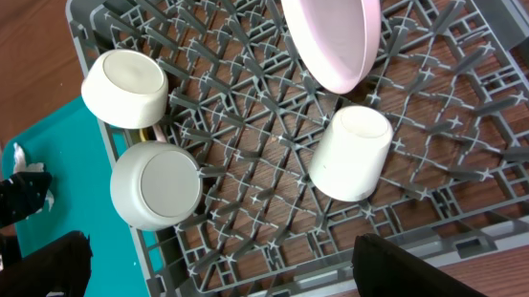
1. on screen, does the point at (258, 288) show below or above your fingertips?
Below.
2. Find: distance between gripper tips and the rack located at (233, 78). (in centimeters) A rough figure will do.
37 centimeters.
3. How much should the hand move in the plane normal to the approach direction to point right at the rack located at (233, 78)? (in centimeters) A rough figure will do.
Right by 2 centimeters, then down by 4 centimeters.
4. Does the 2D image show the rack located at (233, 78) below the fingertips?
No.
